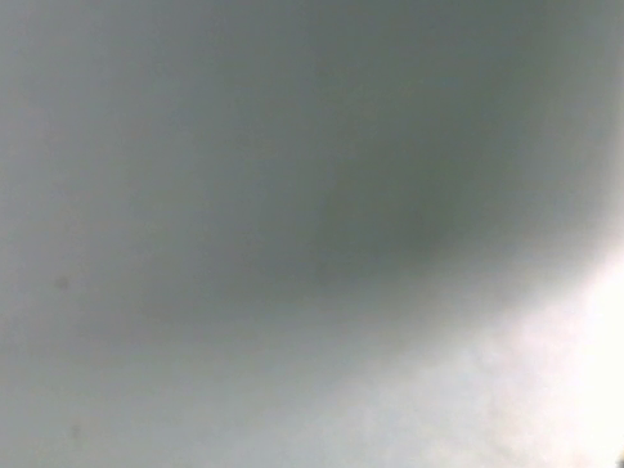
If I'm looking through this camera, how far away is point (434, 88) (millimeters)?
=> Around 119 mm
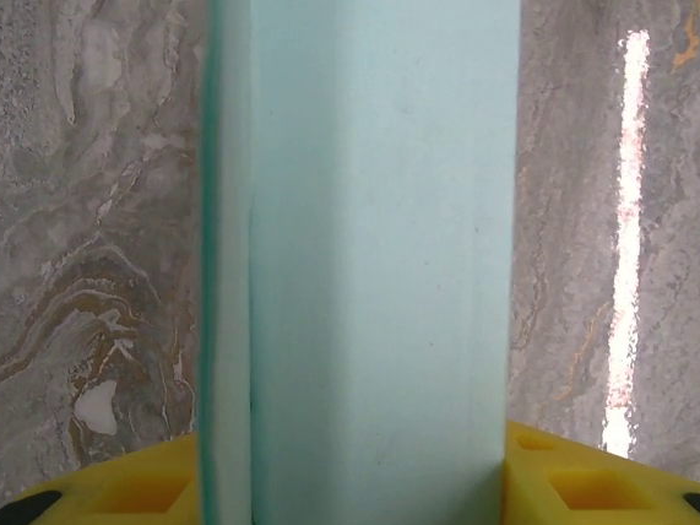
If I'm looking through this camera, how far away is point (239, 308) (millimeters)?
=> Around 65 mm
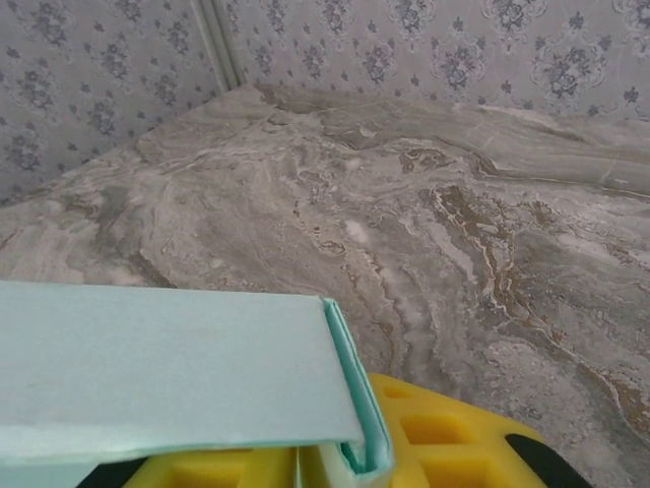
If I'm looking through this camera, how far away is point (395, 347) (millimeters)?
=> Around 226 mm
